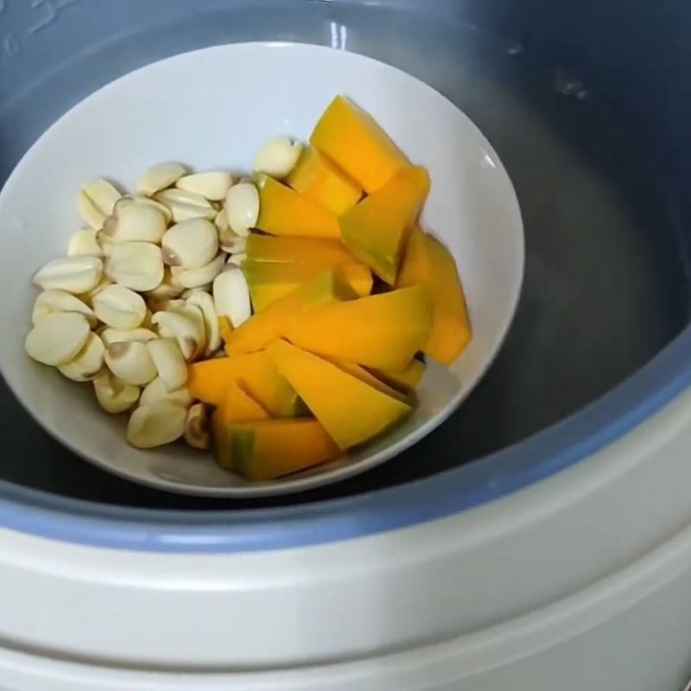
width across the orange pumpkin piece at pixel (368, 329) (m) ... 0.019
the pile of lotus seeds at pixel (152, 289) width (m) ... 0.055
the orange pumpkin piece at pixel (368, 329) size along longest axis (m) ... 0.040
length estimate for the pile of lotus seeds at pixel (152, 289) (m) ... 0.093
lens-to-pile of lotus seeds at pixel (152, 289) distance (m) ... 0.495
